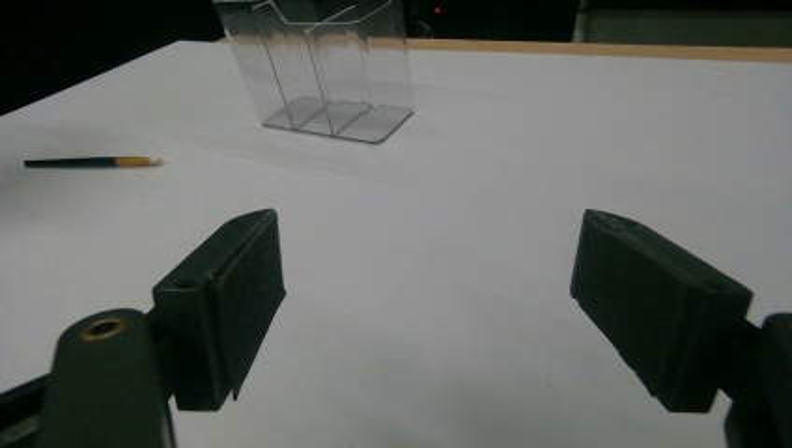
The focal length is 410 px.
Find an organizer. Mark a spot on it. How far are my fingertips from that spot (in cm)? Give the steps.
Where the fingertips would meet: at (427, 247), depth ≈ 11.2 cm
Organizer: at (320, 51), depth ≈ 26.7 cm
Ahead = object depth − fingertip depth = 26.7 − 11.2 = 15.5 cm
Right of the fingertips ≈ -5.8 cm
Down from the fingertips ≈ -12.0 cm
Distance = √(ahead² + right² + down²) = √(15.5² + (-5.8)² + (-12.0)²) = 20.4 cm
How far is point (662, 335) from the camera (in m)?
0.073
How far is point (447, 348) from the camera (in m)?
0.166
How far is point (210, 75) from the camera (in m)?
0.481
